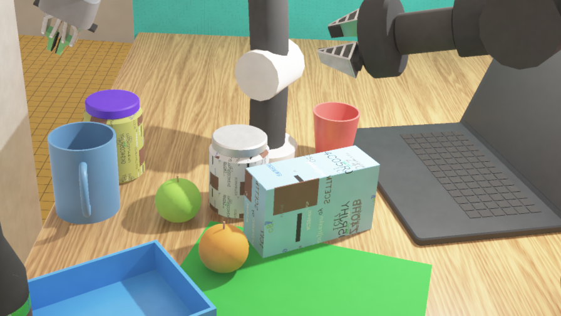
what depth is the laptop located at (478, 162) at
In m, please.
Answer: 1.131
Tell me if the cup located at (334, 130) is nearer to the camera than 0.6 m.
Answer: no
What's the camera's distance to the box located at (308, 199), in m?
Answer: 0.887
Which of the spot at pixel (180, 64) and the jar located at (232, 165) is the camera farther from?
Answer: spot at pixel (180, 64)
